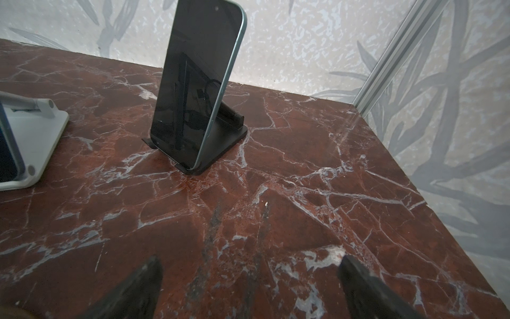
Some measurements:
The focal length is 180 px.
(1) how far sideways is the black phone stand seen at x=229, y=130 from the tool tip
Solution: About 25 mm to the left, I think.
(2) How far is the white stand seen at x=38, y=127 displaced vertically from the end effector's aim, in the end effector frame?
Solution: Go 28 mm up.
(3) What is the remaining forward travel for the fingers to reach the white stand seen at x=38, y=127?
Solution: Close to 138 mm.
(4) Along the direction of approach, how far does the black phone stand seen at x=229, y=130 lie ahead of the tips?
Solution: The black phone stand seen at x=229, y=130: 198 mm.
